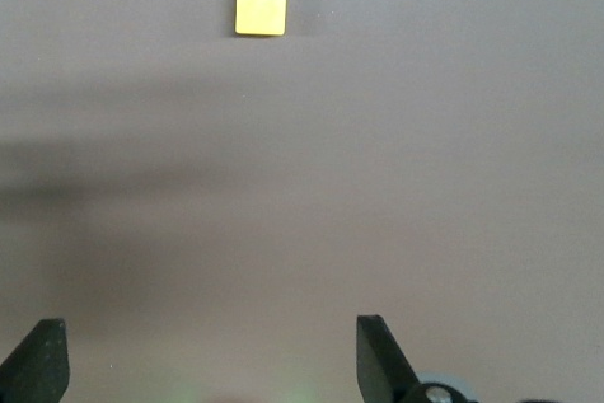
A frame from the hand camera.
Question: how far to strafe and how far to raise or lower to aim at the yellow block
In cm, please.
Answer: right: 3 cm / up: 16 cm

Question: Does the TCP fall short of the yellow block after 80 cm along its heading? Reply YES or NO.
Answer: NO

